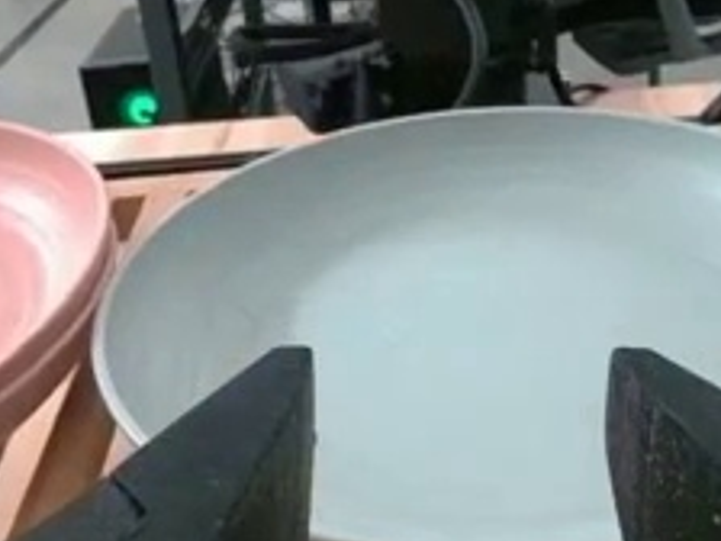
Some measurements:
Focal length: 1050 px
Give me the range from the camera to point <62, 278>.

297 mm.

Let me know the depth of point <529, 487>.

223 mm.

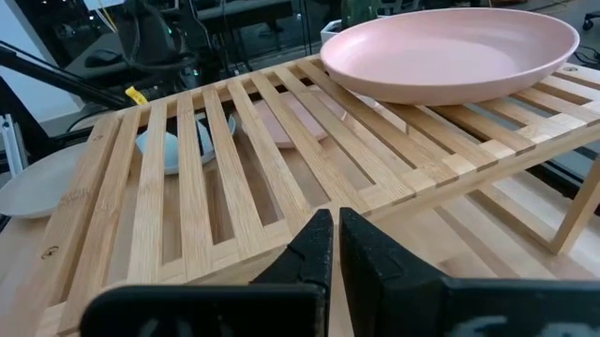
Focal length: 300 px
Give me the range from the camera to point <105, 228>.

177 mm.

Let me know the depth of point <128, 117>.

308 mm.

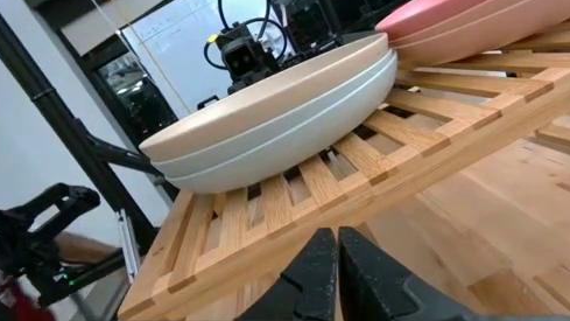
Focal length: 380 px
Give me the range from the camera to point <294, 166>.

231 mm.

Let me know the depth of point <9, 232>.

762 mm.

